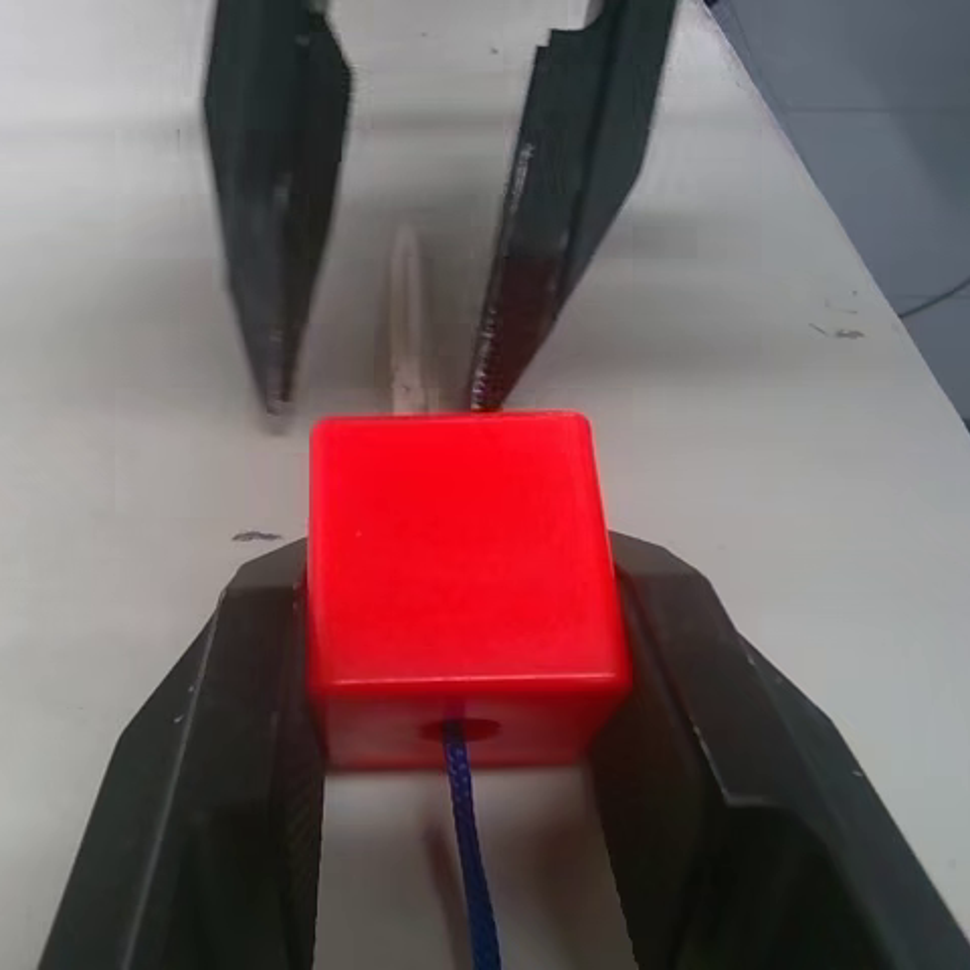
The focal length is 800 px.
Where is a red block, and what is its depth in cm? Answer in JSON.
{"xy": [461, 587], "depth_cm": 7.4}
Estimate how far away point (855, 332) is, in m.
0.129
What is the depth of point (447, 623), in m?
0.072
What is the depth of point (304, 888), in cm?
6.6
